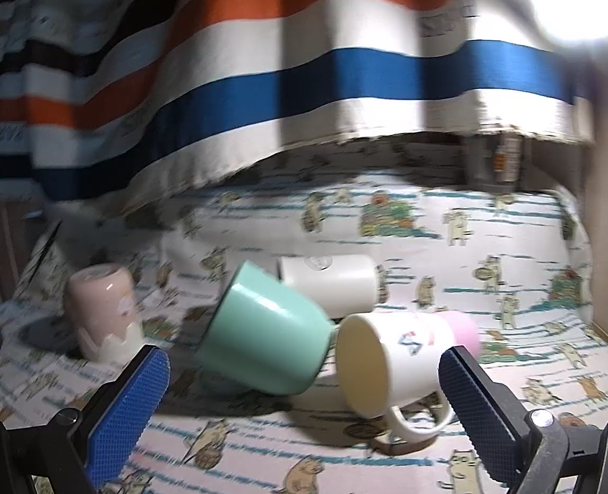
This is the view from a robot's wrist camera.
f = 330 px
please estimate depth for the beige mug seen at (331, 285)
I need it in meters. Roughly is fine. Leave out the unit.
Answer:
0.36
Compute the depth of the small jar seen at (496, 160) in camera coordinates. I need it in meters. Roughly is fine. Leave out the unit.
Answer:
0.37
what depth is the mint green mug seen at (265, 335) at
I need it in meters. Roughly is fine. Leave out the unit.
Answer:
0.22
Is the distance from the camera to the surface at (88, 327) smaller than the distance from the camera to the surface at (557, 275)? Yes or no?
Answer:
yes
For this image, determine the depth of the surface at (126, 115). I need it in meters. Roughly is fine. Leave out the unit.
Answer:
0.45
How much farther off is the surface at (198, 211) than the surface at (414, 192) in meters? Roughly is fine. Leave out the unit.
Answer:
0.07
